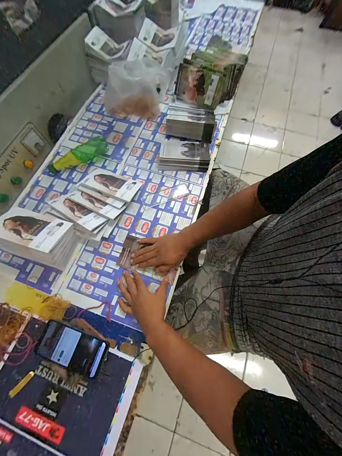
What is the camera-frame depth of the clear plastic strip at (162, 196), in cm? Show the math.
Edges: (141, 203), (187, 187)
Physical size across the line of sight ~ 16.5 cm
Size in pixels = sqrt((187 - 141)**2 + (203 - 187)**2) = 49 px
Focal length ~ 170 px
Depth = focal length * physical size / size in pixels = 170 * 16.5 / 49 = 57.2 cm
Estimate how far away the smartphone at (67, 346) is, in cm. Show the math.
Edges: (41, 336), (102, 364)
Physical size across the line of sight ~ 15.4 cm
Size in pixels = sqrt((102 - 41)**2 + (364 - 336)**2) = 67 px
Depth = focal length * physical size / size in pixels = 170 * 15.4 / 67 = 39.1 cm
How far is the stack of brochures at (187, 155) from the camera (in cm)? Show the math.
Edges: (159, 154), (210, 156)
Physical size across the line of sight ~ 18.8 cm
Size in pixels = sqrt((210 - 159)**2 + (156 - 154)**2) = 51 px
Depth = focal length * physical size / size in pixels = 170 * 18.8 / 51 = 62.7 cm
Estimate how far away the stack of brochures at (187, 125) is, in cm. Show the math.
Edges: (166, 118), (214, 126)
Physical size across the line of sight ~ 19.1 cm
Size in pixels = sqrt((214 - 166)**2 + (126 - 118)**2) = 49 px
Depth = focal length * physical size / size in pixels = 170 * 19.1 / 49 = 66.3 cm
